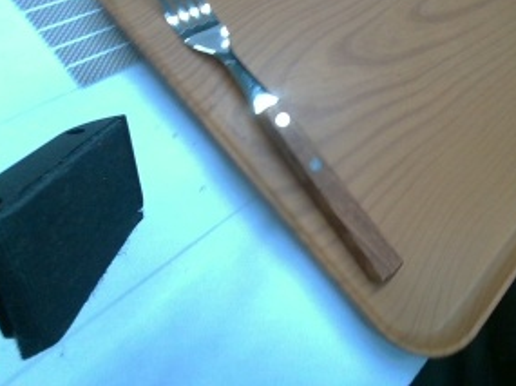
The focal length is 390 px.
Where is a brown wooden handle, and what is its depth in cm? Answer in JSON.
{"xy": [377, 256], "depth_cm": 18.8}
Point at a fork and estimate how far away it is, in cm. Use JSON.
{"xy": [189, 17], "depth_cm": 21.1}
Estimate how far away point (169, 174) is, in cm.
18.0
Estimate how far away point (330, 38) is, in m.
0.235
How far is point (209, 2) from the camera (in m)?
0.222
